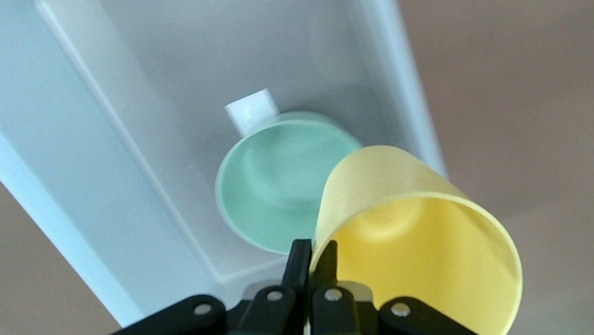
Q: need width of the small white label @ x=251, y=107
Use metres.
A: 0.026 metres
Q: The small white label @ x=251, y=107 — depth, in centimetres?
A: 33.5 centimetres
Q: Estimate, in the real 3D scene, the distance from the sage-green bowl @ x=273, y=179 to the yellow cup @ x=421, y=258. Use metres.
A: 0.173 metres
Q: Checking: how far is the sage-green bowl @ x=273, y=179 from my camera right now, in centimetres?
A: 35.8 centimetres
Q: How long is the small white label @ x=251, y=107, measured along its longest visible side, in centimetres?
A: 3.9 centimetres
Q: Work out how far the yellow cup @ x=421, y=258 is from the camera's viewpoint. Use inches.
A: 8.6 inches
